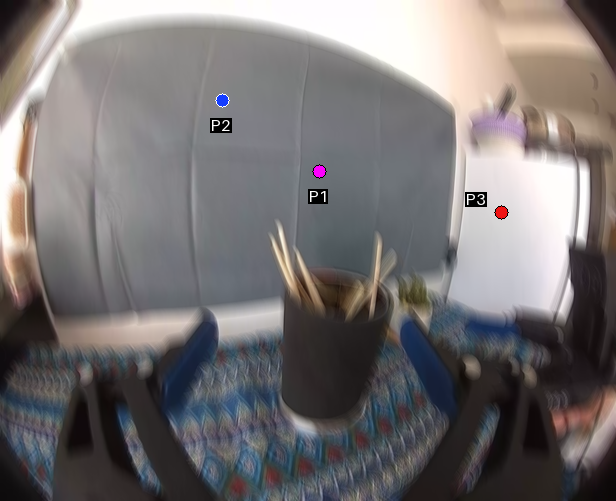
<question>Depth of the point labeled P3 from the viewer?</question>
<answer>approximately 59.7 cm</answer>
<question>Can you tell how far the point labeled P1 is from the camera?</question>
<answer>approximately 46.9 cm</answer>
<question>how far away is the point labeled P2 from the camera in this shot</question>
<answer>approximately 34.8 cm</answer>
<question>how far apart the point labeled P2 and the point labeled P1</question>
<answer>approximately 24.2 cm</answer>
